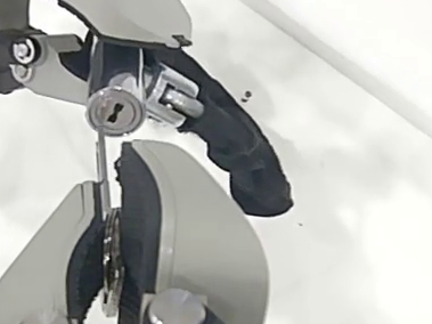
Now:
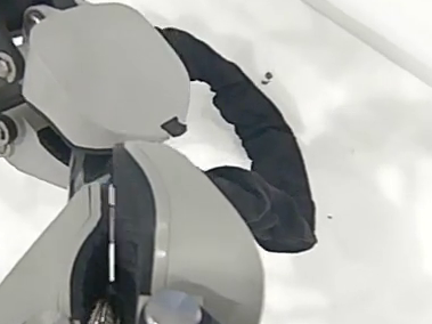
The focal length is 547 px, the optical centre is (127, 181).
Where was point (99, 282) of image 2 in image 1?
moved
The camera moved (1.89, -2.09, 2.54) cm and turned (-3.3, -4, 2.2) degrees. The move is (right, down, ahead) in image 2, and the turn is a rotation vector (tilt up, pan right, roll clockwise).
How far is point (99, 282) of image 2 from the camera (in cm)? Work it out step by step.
In image 1: it moved, so can't triangulate
Depth by eye ≈ 11.4 cm
